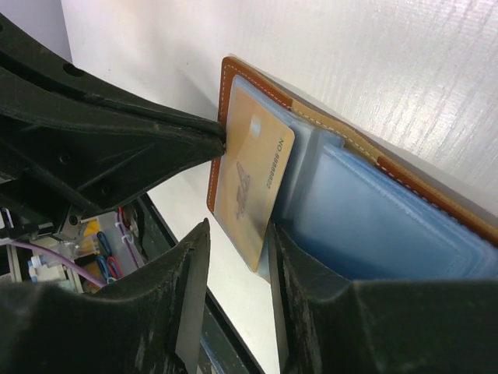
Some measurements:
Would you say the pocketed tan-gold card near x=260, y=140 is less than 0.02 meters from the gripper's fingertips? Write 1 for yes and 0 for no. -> 0
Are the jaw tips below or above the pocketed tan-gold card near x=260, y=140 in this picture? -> below
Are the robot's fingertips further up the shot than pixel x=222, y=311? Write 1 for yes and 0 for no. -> 1
